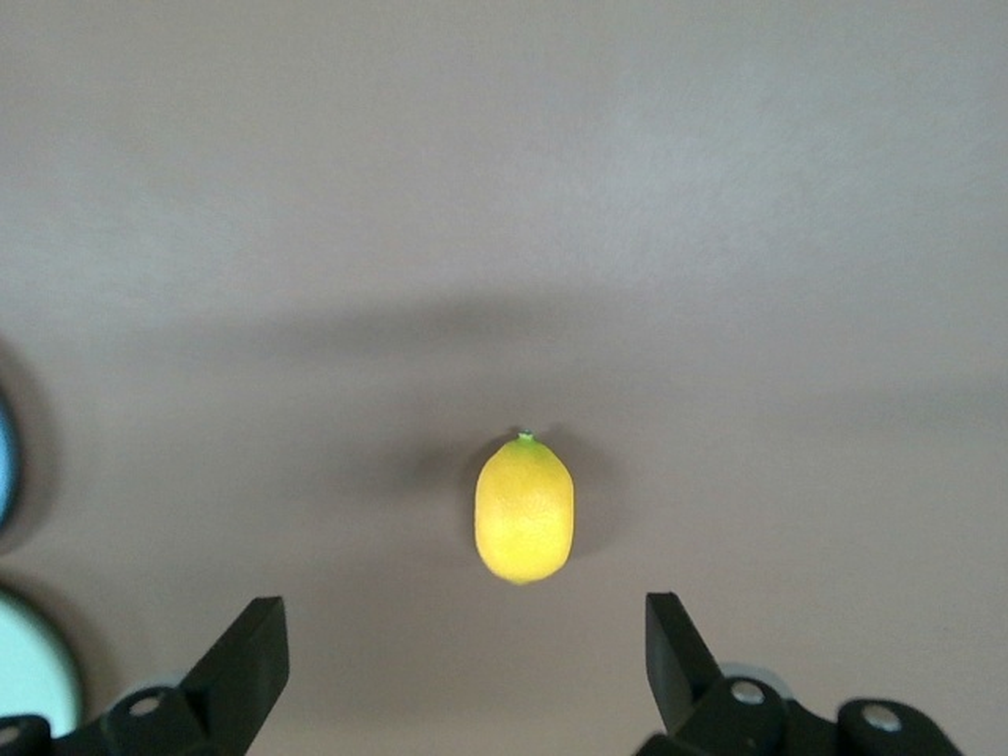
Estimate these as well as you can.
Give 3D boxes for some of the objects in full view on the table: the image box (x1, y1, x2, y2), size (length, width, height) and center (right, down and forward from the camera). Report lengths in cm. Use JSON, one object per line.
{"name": "yellow lemon", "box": [474, 432, 575, 584], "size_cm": [7.9, 5.7, 5.6], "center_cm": [1.3, 7.5, 37.1]}

